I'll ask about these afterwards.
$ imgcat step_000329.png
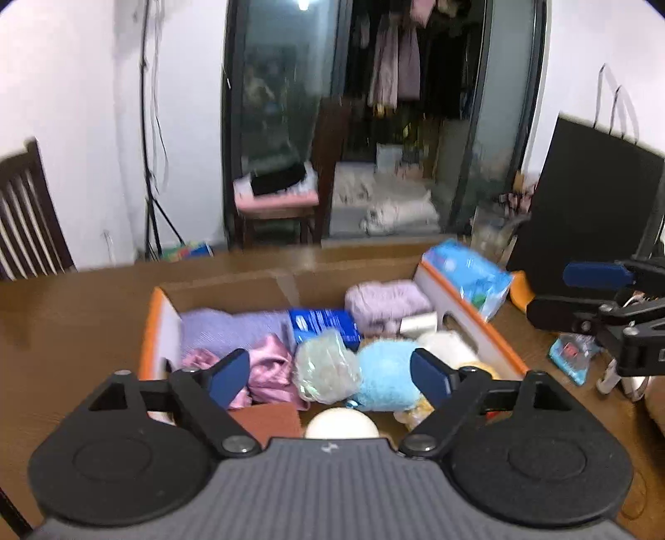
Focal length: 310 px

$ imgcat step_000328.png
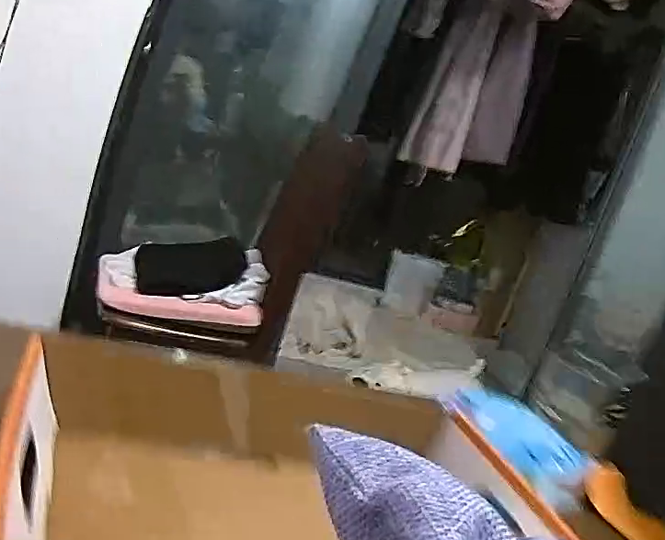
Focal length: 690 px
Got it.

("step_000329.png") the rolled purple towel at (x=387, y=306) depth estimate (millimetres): 361
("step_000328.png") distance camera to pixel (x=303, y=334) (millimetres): 3071
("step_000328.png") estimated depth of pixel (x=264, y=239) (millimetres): 1881
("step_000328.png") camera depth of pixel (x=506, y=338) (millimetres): 3695
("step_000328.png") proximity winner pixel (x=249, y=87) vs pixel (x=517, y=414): pixel (x=517, y=414)
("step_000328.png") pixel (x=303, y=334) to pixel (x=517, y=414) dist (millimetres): 2516
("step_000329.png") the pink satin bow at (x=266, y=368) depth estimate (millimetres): 264
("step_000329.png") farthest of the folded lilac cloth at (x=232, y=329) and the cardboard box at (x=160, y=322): folded lilac cloth
